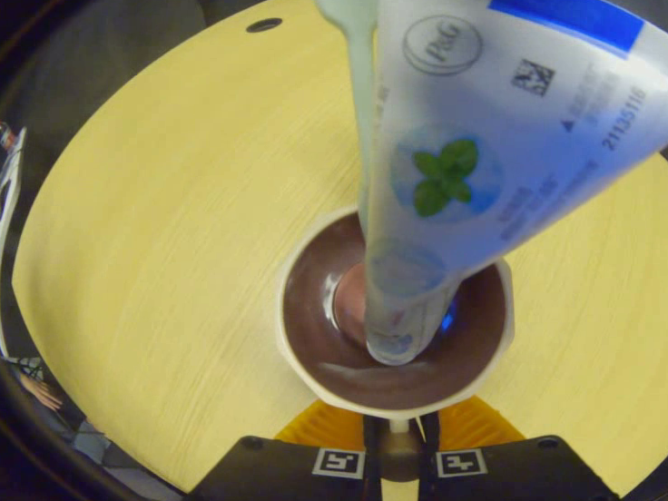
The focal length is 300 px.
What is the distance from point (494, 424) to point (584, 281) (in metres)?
0.264

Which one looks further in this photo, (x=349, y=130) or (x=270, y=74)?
(x=270, y=74)

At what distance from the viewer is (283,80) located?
308 mm

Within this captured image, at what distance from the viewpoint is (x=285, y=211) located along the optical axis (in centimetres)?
26.9

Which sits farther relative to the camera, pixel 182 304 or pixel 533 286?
pixel 182 304

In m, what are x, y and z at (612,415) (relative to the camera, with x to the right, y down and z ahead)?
(0.325, 0.245, 0.178)

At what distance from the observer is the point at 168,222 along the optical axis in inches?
11.02

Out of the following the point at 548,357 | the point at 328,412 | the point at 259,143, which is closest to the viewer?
the point at 328,412

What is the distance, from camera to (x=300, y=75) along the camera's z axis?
1.010 ft

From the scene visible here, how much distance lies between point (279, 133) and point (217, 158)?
75mm

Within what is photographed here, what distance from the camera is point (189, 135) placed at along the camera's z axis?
30.3 centimetres

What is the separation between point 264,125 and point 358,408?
1.018 feet

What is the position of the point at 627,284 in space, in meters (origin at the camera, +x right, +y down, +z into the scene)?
(0.348, 0.050, 0.217)

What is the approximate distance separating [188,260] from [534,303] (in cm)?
34.3

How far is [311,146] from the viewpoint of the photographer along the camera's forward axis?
28.2 cm

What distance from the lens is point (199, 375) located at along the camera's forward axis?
0.244 metres

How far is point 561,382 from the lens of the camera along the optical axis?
0.205m

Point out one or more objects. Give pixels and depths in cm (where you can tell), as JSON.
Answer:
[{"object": "tabletop", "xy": [163, 215], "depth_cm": 28.2}, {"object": "pale cup", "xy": [314, 369]}, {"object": "white toothpaste tube", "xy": [506, 124]}]
